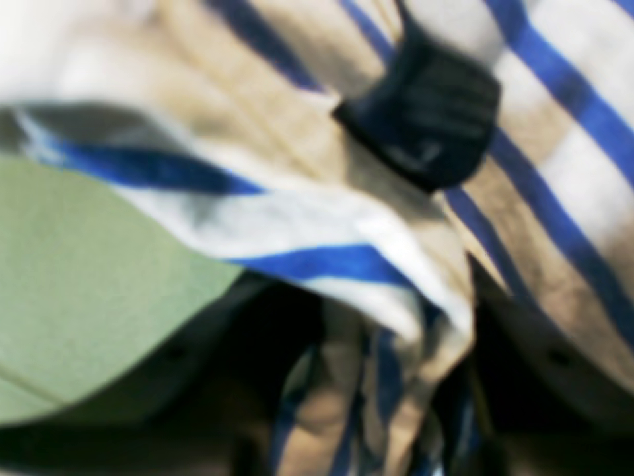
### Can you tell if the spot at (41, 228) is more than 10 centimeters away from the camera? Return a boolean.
True

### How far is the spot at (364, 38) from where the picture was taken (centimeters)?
11.2 centimeters

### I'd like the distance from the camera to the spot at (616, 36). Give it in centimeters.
9.5 centimeters

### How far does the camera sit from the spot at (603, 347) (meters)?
0.097 meters

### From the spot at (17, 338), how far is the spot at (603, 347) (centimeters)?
23.4 centimeters

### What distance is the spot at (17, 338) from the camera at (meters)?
0.177 meters

